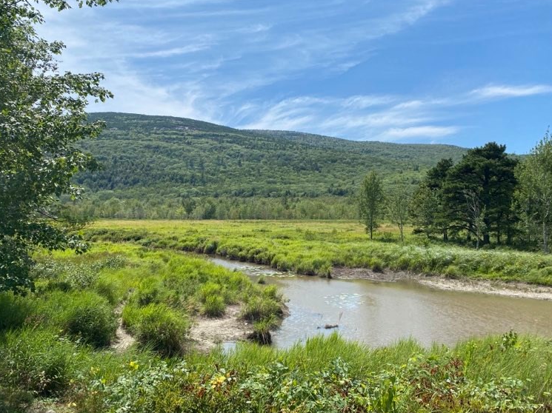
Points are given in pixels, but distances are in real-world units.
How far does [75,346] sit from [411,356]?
20.6 feet

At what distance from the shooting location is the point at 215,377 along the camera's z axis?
521 centimetres

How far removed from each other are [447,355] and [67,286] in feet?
38.3

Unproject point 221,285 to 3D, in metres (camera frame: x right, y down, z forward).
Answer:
(-2.64, 3.84, 18.95)

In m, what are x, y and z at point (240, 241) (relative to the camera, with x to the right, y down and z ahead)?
(-3.89, 3.82, 42.33)

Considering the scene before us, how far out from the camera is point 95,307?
1043cm

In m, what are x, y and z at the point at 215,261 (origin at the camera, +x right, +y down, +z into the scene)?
(-5.90, 5.34, 37.68)

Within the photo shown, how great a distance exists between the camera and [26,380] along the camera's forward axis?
602 cm

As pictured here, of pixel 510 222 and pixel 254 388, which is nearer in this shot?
pixel 254 388

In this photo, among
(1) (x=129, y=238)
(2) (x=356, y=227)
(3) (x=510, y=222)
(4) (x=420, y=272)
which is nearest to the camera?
(4) (x=420, y=272)

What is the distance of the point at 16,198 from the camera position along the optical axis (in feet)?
19.6

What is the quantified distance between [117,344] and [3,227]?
565 centimetres

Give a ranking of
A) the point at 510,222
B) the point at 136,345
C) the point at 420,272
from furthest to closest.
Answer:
1. the point at 510,222
2. the point at 420,272
3. the point at 136,345

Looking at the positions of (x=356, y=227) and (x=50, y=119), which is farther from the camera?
(x=356, y=227)

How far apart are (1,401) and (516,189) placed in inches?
1703

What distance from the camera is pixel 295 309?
19026 millimetres

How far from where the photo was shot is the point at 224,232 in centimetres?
5619

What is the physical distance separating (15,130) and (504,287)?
28.5 metres

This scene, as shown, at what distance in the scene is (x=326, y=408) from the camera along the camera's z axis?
4918 mm

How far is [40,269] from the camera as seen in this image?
48.3 ft

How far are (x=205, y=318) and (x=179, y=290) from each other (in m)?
2.35

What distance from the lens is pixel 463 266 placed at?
29.7m

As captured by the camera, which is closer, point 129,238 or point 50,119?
point 50,119
